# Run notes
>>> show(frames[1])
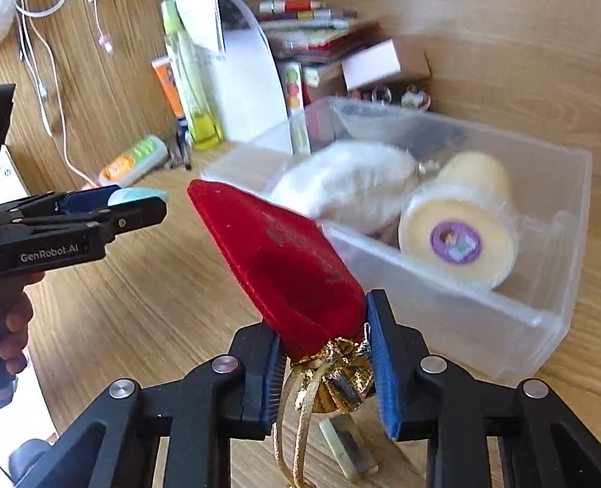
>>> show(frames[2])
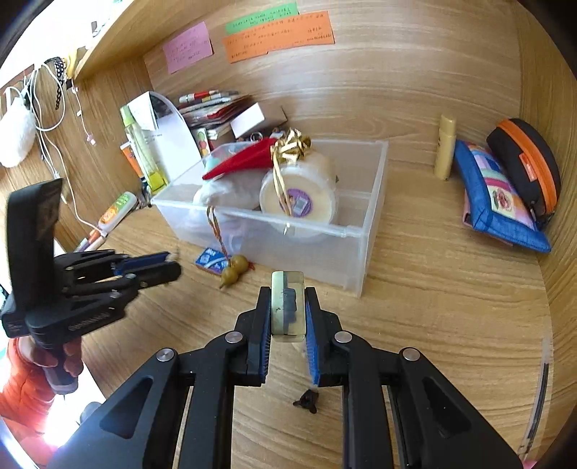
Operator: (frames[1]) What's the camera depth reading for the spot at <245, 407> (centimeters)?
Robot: 7.2 cm
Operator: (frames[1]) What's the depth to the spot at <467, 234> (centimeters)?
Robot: 15.7 cm
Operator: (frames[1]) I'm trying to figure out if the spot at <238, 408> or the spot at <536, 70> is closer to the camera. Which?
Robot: the spot at <238, 408>
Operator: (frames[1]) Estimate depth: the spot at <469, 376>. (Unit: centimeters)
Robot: 7.0 cm
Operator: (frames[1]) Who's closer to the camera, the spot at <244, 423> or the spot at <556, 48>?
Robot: the spot at <244, 423>
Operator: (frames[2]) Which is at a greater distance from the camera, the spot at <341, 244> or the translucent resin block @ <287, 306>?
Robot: the spot at <341, 244>
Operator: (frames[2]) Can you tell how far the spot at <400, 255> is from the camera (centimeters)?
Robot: 20.6 cm
